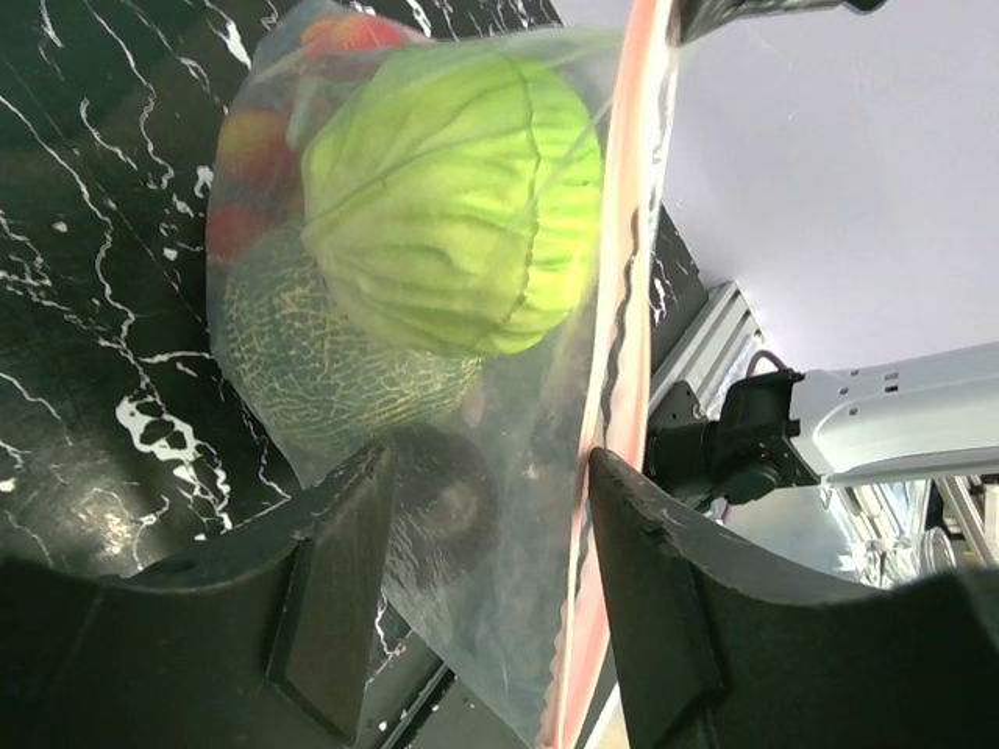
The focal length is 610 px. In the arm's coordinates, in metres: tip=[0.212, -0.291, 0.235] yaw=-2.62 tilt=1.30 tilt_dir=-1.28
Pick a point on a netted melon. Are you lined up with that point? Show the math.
Netted melon: pixel (323, 383)
Where the gripper would land if it went straight down: (216, 530)
Offset right in the image ≈ -0.007 m (measured in the arm's xy plane; from this camera angle, the point appears right of the landing spot)
Offset up in the image ≈ 0.044 m
Image right, in the arm's axes = (cos(yaw), sin(yaw)) = (cos(-2.62), sin(-2.62)) = (-0.867, -0.498)
Image up, in the arm's axes = (-sin(yaw), cos(yaw)) = (0.498, -0.867)
Move = offset right × image right + offset up × image up = -0.007 × (-0.867, -0.498) + 0.044 × (0.498, -0.867) = (0.028, -0.035) m
New position = tip + move = (0.212, -0.291) + (0.028, -0.035) = (0.240, -0.326) m
Distance to move = √(0.028² + (-0.035)²) = 0.045 m
Lined up (within 0.02 m)? 0.045 ≥ 0.02, so no
